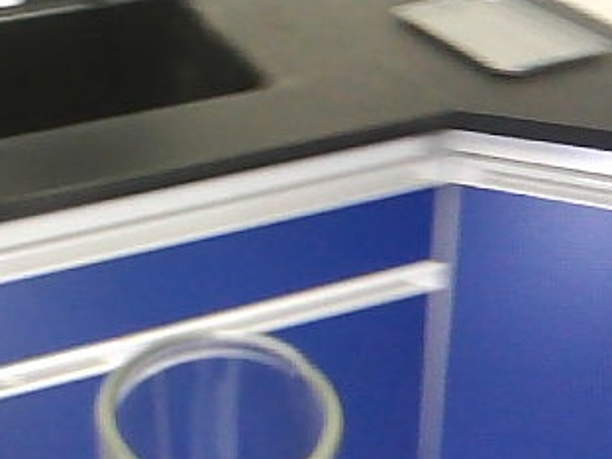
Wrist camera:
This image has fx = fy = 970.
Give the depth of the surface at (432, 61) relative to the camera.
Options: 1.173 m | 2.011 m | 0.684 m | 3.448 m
1.173 m
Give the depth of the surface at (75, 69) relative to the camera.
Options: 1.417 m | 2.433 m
1.417 m
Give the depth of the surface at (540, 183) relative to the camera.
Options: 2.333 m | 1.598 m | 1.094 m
1.094 m
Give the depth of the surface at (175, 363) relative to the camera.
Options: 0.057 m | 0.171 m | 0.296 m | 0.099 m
0.099 m
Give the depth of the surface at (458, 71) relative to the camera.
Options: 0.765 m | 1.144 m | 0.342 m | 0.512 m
1.144 m
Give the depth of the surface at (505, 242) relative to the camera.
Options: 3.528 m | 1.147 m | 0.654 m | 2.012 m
1.147 m
